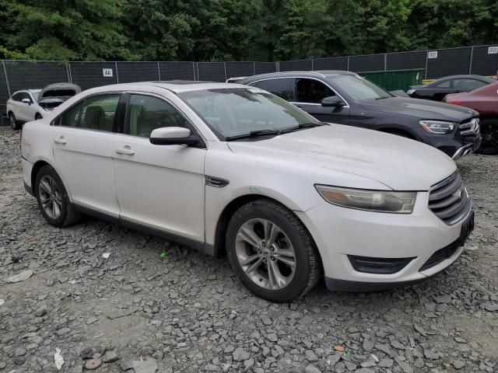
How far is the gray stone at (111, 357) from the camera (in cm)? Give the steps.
Opposite edges: (102, 357), (118, 357)
Actual span ≈ 10.0 cm
Span in the image = 118 - 102 = 16 px
Focal length ≈ 430 px
Depth = focal length · actual span / span in the image = 430 · 10.0 / 16 = 268.8 cm
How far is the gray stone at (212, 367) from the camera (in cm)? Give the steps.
Opposite edges: (204, 366), (220, 369)
Actual span ≈ 9.6 cm
Span in the image = √((220 - 204)² + (369 - 366)²) = 16 px
Depth = focal length · actual span / span in the image = 430 · 9.6 / 16 = 258.0 cm
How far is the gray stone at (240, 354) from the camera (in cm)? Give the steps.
Opposite edges: (232, 354), (249, 354)
Actual span ≈ 10.7 cm
Span in the image = 249 - 232 = 17 px
Depth = focal length · actual span / span in the image = 430 · 10.7 / 17 = 270.6 cm
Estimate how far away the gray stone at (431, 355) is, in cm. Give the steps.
Opposite edges: (423, 353), (439, 356)
Actual span ≈ 9.8 cm
Span in the image = √((439 - 423)² + (356 - 353)²) = 16 px
Depth = focal length · actual span / span in the image = 430 · 9.8 / 16 = 263.4 cm
